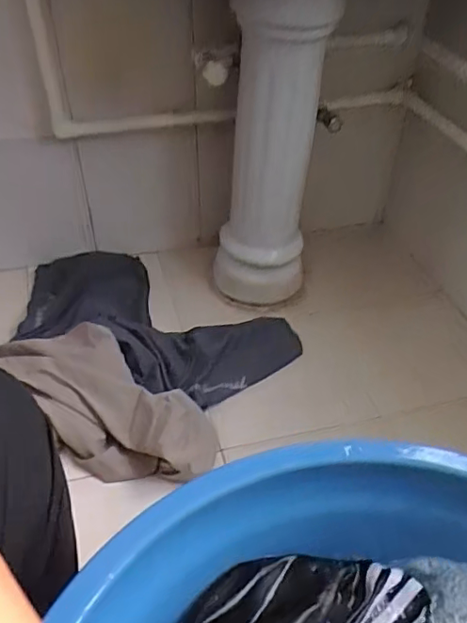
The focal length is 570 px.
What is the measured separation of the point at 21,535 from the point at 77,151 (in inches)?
38.12

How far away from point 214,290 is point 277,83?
576 millimetres

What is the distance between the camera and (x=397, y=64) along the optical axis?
123.6cm

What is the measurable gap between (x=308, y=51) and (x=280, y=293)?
507mm

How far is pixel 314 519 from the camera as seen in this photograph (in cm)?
46.2

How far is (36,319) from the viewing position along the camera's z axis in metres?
1.235

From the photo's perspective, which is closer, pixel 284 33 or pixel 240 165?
pixel 284 33

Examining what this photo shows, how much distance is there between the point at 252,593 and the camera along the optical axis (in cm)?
41.4

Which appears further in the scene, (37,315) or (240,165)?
(37,315)

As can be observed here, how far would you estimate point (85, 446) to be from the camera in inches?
36.07

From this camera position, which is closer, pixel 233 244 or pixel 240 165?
pixel 240 165

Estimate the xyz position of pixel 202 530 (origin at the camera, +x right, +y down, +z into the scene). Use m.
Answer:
(-0.023, 0.164, 0.418)

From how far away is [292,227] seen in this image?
45.99 inches

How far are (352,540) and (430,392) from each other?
2.160 ft

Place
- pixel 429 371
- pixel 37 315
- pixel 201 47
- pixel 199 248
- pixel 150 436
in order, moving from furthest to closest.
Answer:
1. pixel 199 248
2. pixel 37 315
3. pixel 429 371
4. pixel 201 47
5. pixel 150 436

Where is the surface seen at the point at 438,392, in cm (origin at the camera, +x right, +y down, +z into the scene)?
(38.9, 15.5, 107.1)

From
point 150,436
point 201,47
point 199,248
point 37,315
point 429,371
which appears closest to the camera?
point 150,436

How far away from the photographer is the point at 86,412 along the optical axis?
931 mm

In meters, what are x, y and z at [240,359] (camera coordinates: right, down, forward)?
(0.014, 0.095, 1.107)

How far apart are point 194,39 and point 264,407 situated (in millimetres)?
634

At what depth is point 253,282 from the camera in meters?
1.316

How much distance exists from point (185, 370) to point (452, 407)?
508 mm

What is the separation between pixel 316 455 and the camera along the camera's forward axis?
448mm
